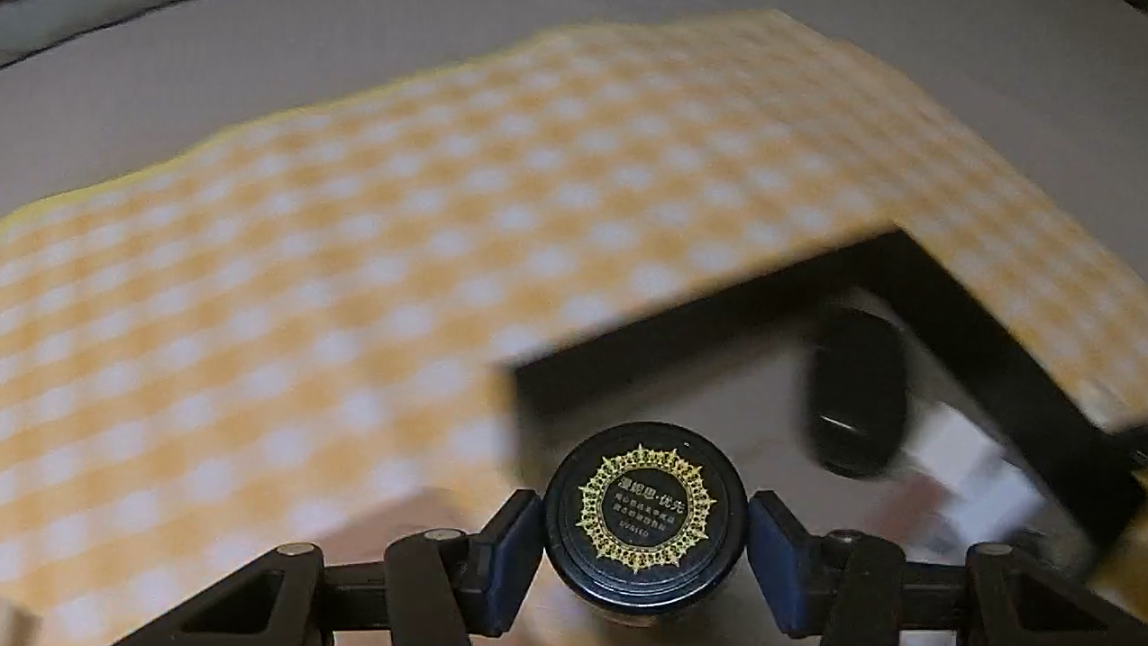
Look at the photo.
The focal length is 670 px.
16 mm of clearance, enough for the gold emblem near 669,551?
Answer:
No
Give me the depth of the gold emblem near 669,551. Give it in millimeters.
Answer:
137 mm, roughly.
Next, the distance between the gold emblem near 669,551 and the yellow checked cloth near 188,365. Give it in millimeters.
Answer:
About 266 mm.
